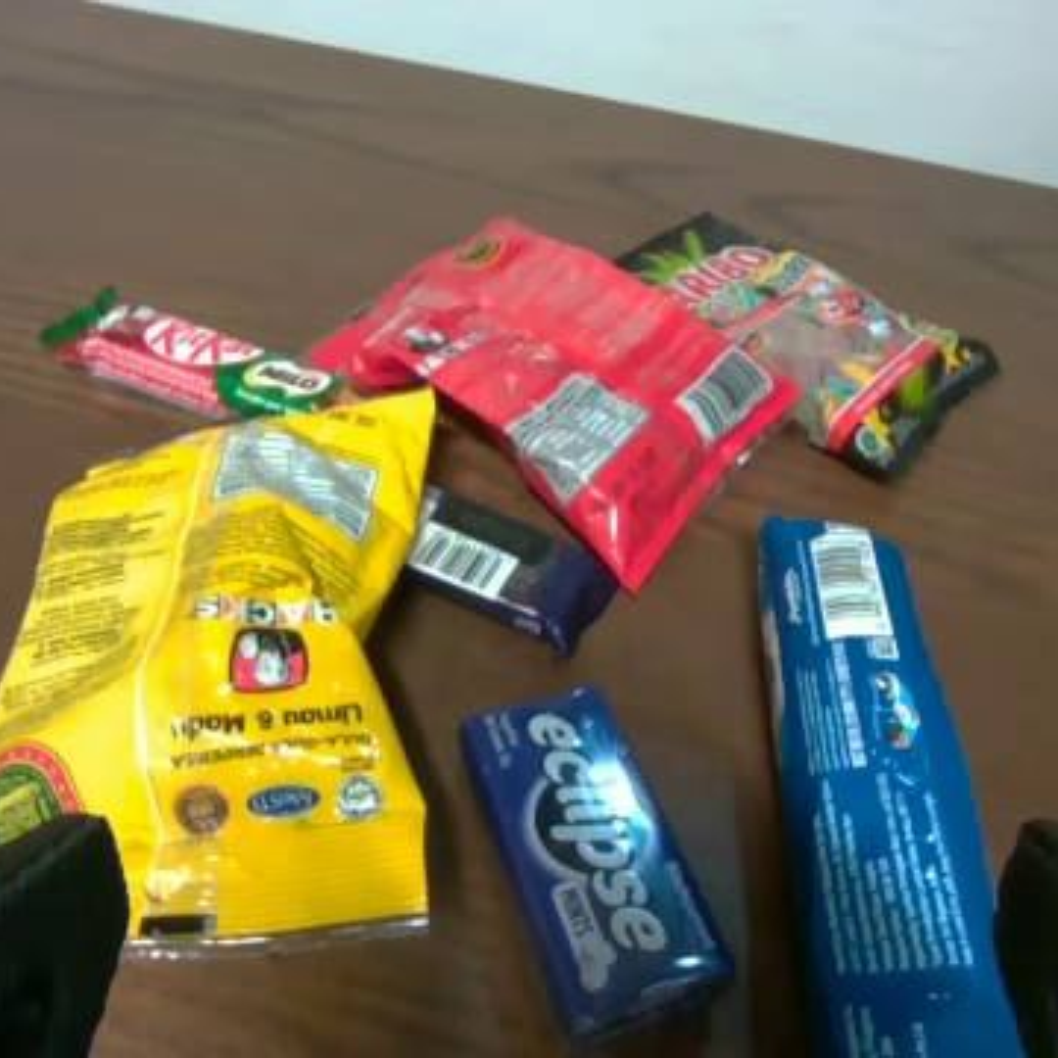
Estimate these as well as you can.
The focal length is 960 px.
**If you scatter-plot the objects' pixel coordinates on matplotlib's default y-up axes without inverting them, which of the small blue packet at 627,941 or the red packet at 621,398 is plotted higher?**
The small blue packet

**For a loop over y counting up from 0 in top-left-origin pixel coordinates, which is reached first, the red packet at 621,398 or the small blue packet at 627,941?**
The red packet

